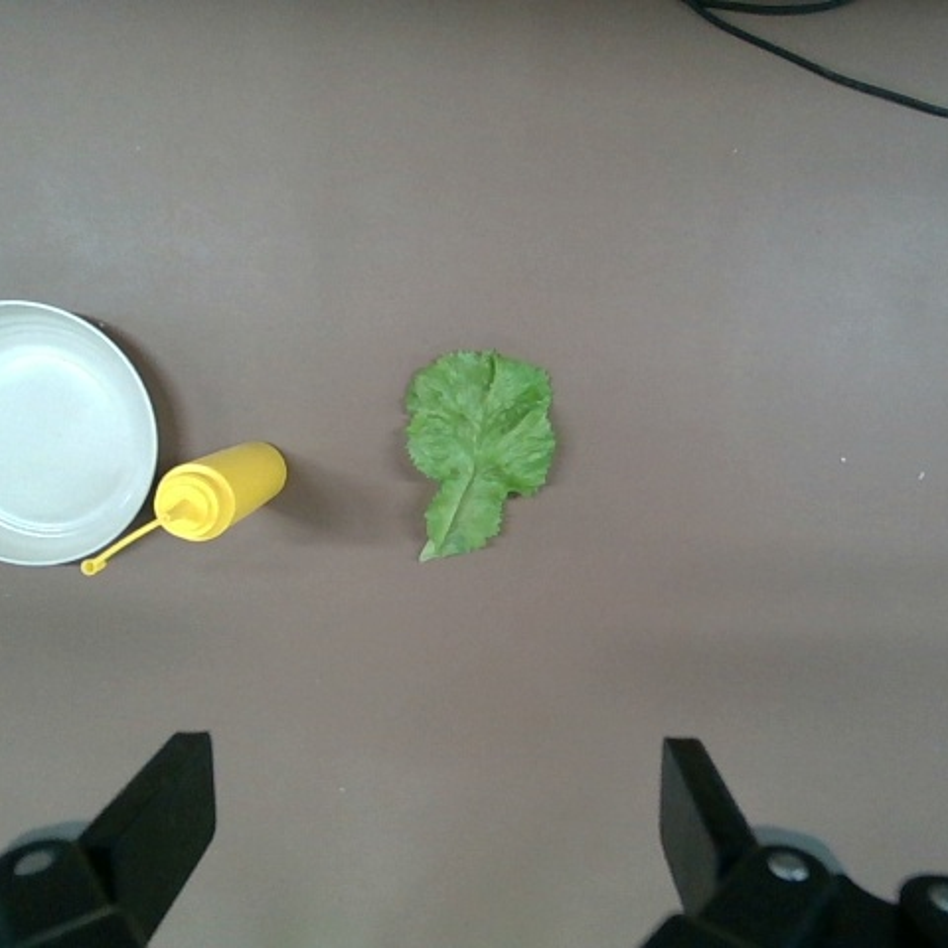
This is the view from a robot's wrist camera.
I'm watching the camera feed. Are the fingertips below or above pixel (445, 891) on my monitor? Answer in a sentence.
In the frame, the fingertips are above pixel (445, 891).
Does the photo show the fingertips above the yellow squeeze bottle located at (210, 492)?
No.
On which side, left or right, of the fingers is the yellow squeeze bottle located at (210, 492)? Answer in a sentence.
The lateral correction needed for the yellow squeeze bottle located at (210, 492) is to the left.
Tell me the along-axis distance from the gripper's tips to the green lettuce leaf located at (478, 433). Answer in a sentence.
Ignoring sideways offset, the green lettuce leaf located at (478, 433) is ahead of the fingertips along the gripper's pointing direction by 0.416 meters.
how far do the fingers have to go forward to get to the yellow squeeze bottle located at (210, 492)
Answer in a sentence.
The along-axis distance from the fingertips to the yellow squeeze bottle located at (210, 492) works out to 0.289 meters.
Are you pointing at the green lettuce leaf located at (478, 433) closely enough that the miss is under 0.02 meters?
No
